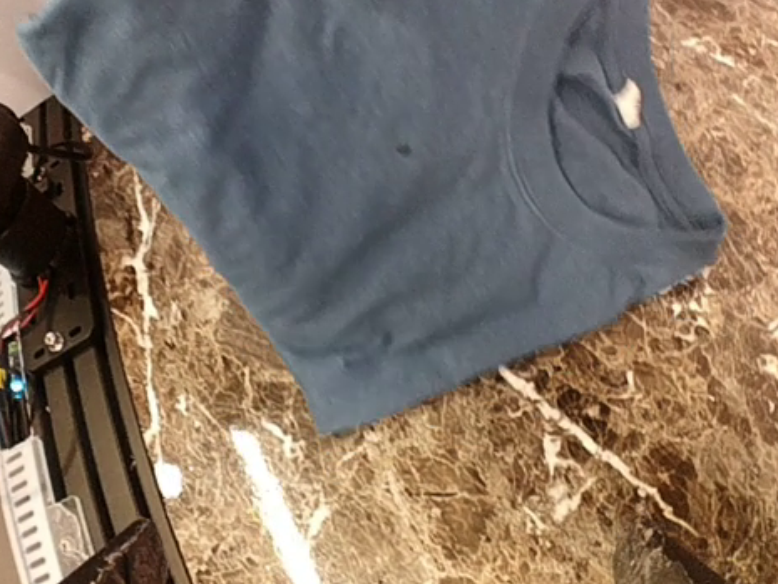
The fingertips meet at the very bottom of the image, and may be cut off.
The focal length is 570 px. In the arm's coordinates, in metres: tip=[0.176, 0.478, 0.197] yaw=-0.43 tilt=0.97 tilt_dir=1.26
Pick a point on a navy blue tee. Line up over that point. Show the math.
Navy blue tee: at (400, 159)
Spot straight below the gripper: (460, 558)
Gap right in the picture: about -0.006 m
Gap up in the picture: about 0.137 m
Picture right, in the arm's axes = (cos(yaw), sin(yaw)) = (cos(-0.43), sin(-0.43)) = (0.909, -0.417)
Picture up, in the arm's axes = (-sin(yaw), cos(yaw)) = (0.417, 0.909)
Move = gap right * picture right + gap up * picture up = -0.006 * (0.909, -0.417) + 0.137 * (0.417, 0.909) = (0.052, 0.127) m
New position = tip + move = (0.176, 0.478) + (0.052, 0.127) = (0.228, 0.605) m
Distance to move = sqrt(0.052^2 + 0.127^2) = 0.137 m
Lined up before the move (within 0.02 m)? 0.137 >= 0.02, so no
